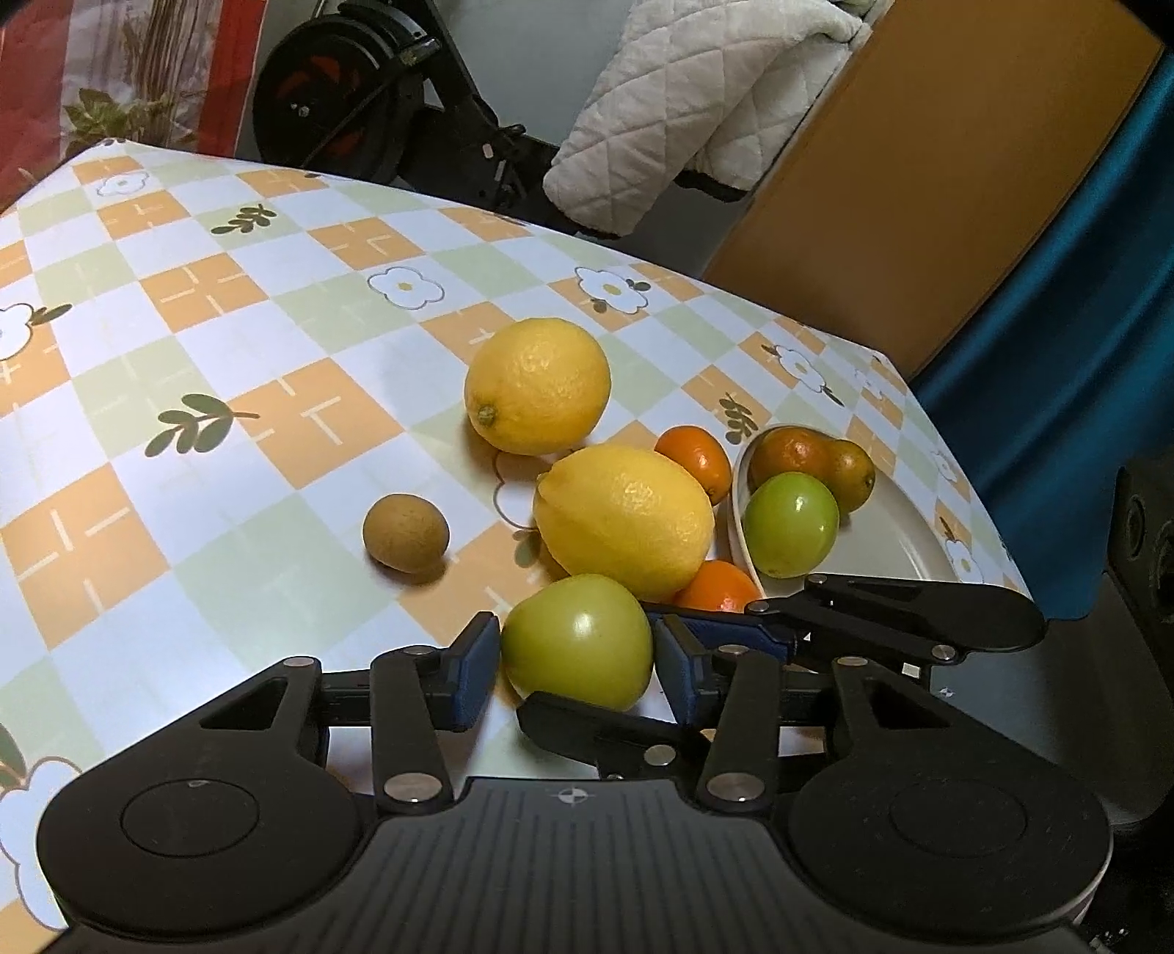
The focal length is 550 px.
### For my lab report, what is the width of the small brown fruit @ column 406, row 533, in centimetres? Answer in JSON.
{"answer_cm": 3}

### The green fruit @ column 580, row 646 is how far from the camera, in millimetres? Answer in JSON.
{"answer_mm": 144}

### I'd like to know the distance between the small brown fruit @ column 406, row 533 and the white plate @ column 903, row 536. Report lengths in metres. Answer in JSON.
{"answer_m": 0.31}

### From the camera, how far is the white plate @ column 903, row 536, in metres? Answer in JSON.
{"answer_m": 0.32}

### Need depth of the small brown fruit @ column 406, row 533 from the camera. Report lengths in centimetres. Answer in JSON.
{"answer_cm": 17}

